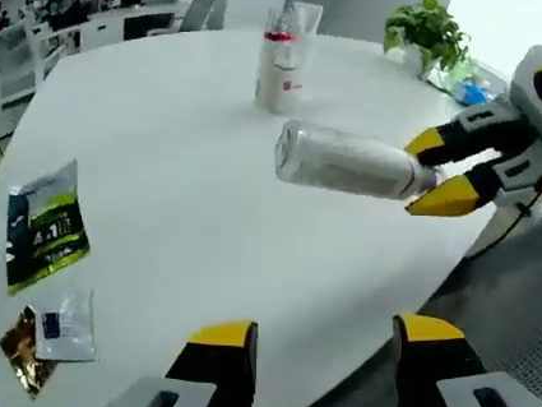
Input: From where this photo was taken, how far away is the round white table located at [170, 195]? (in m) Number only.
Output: 0.274
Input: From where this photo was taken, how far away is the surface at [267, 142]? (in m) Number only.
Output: 0.367
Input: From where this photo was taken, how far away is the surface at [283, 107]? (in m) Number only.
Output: 0.424
